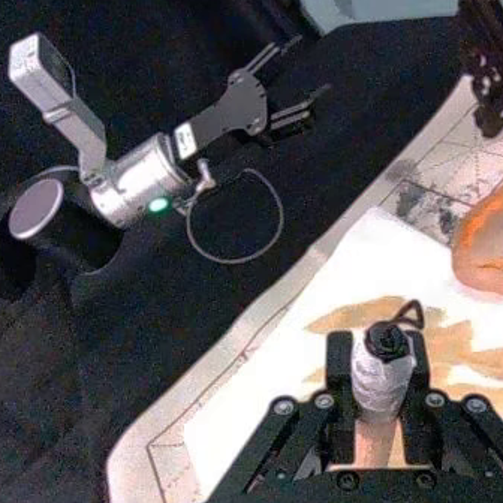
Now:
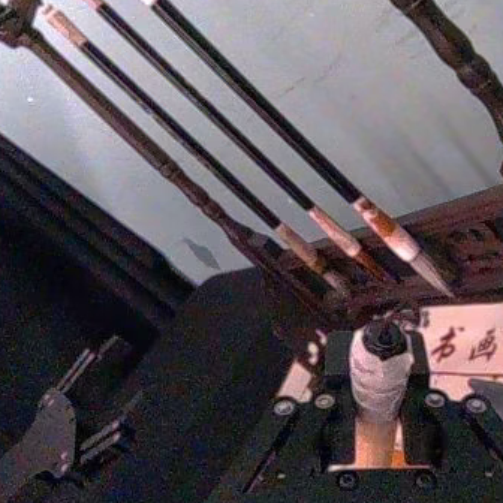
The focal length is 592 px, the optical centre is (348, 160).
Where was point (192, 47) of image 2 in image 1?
out of view
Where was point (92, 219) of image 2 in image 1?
out of view
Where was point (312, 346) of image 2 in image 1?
[486, 80]
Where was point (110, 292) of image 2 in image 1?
[246, 21]
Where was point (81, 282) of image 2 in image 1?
[222, 5]
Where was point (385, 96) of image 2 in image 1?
out of view
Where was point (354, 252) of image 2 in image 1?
out of view
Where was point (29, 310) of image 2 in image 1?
[175, 21]
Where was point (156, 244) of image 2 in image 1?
out of view
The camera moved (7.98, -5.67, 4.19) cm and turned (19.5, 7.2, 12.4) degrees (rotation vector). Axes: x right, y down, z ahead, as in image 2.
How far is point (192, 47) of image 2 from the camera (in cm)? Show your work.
In image 1: out of view, so can't triangulate
Estimated depth: about 27.5 cm
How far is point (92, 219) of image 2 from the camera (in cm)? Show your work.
In image 1: out of view, so can't triangulate
Estimated depth: about 99.4 cm
